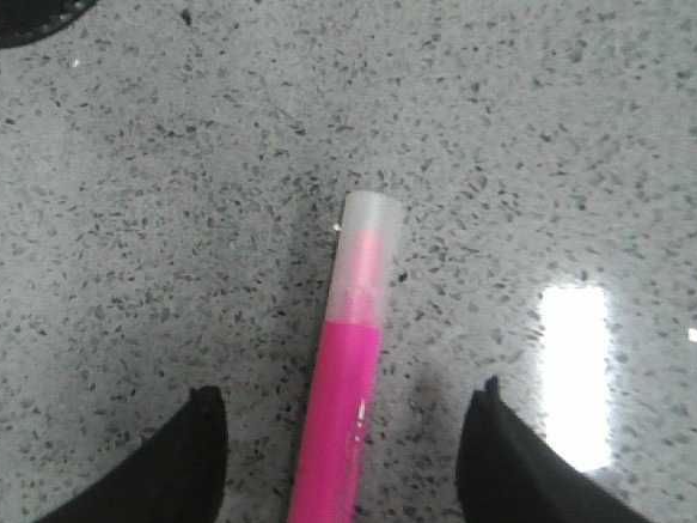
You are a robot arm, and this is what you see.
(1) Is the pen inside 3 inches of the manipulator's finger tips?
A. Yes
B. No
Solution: A. Yes
